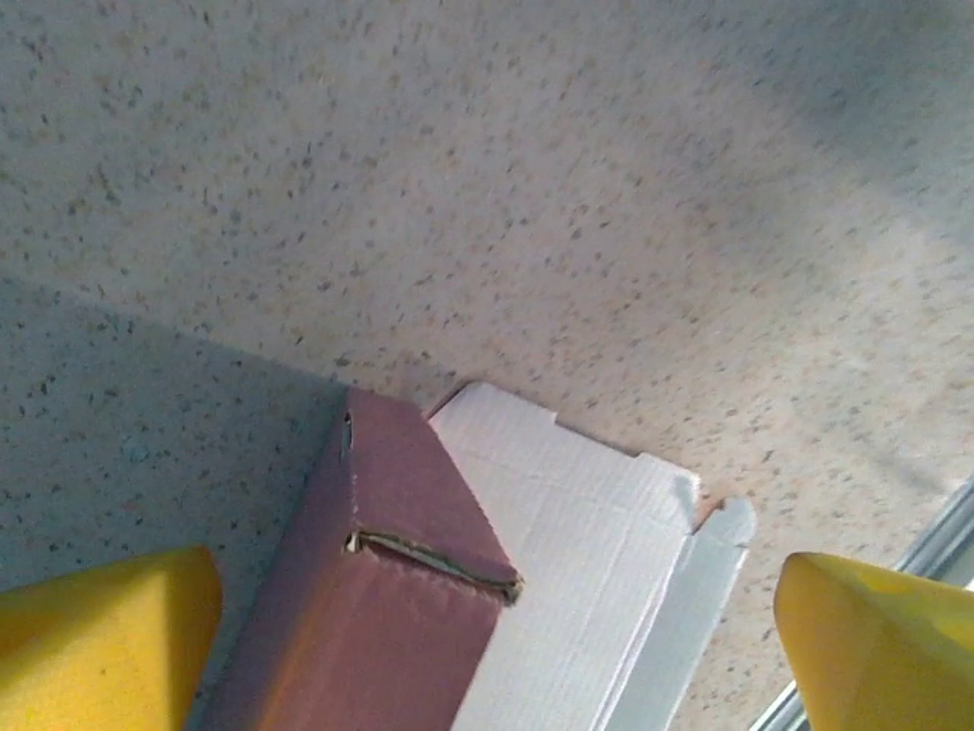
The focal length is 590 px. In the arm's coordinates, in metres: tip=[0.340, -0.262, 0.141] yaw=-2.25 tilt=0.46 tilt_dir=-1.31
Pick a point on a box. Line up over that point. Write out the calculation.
Box: pixel (390, 579)
Spot straight below the gripper: (494, 582)
Error right in the picture ≈ -0.016 m
Error up in the picture ≈ 0.004 m
Picture right, in the arm's axes = (cos(yaw), sin(yaw)) = (cos(-2.25), sin(-2.25)) = (-0.628, -0.778)
Picture up, in the arm's axes = (-sin(yaw), cos(yaw)) = (0.778, -0.628)
Move = error right × picture right + error up × picture up = -0.016 × (-0.628, -0.778) + 0.004 × (0.778, -0.628) = (0.013, 0.010) m
Goal = tip + move = (0.340, -0.262) + (0.013, 0.010) = (0.353, -0.252) m
Distance to move = √(0.013² + 0.010²) = 0.016 m
Lined up to begin with (within 0.02 m)? 0.016 < 0.02, so yes
